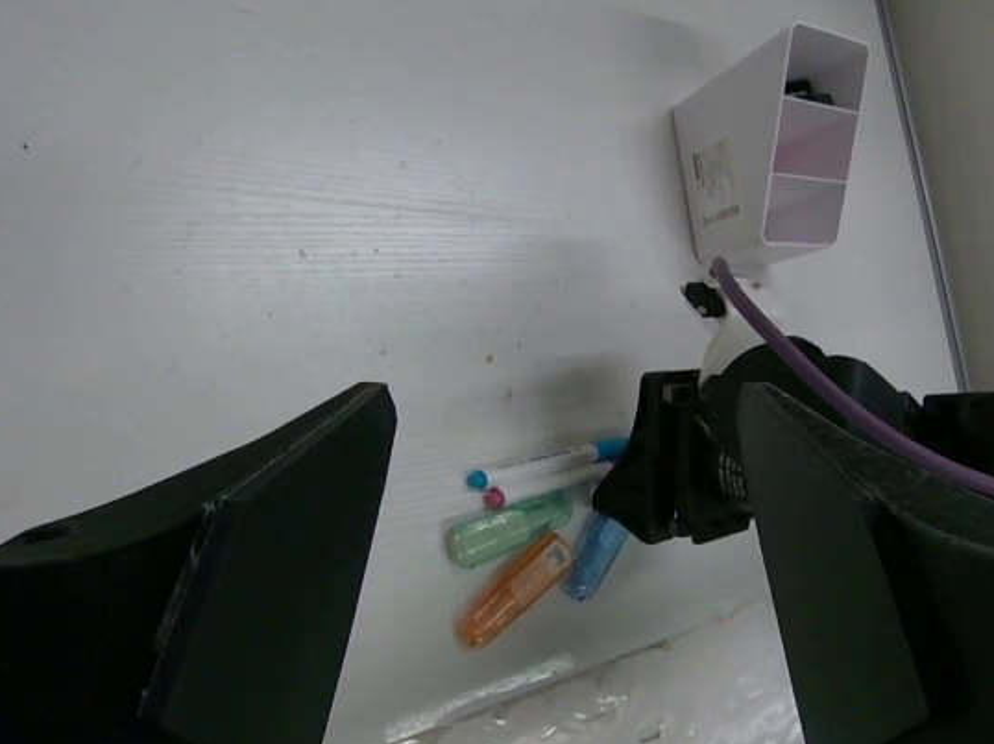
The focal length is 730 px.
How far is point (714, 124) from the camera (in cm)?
56.4
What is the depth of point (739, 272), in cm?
62.1
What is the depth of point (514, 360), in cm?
47.7
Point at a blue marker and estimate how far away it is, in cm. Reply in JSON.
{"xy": [605, 538], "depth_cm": 47.2}
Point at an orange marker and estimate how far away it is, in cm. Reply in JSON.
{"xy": [542, 565], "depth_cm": 44.6}
